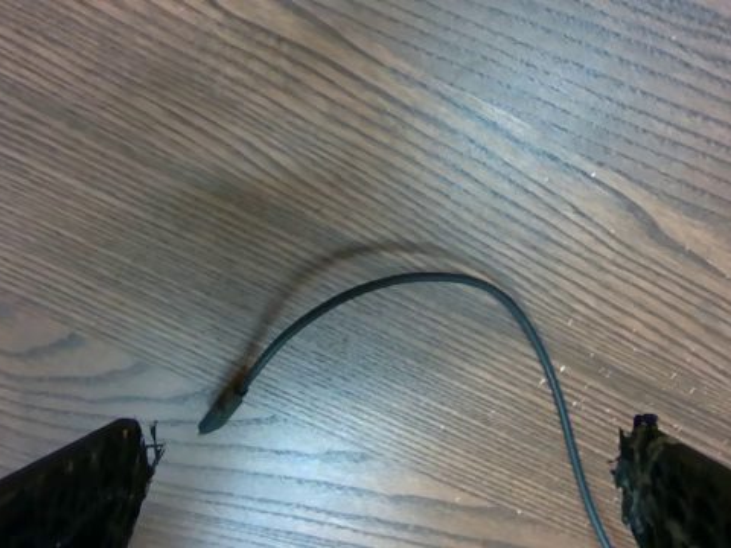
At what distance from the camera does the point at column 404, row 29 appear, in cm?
That's 18.6 centimeters.
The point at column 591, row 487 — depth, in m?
0.239 meters or so.
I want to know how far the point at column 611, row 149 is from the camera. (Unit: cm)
Roughly 19.6 centimeters from the viewpoint.
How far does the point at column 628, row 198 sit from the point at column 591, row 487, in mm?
About 144 millimeters, straight-line.
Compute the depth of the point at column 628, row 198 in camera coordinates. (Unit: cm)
20.1 centimeters or so.
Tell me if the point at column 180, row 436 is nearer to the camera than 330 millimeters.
Yes
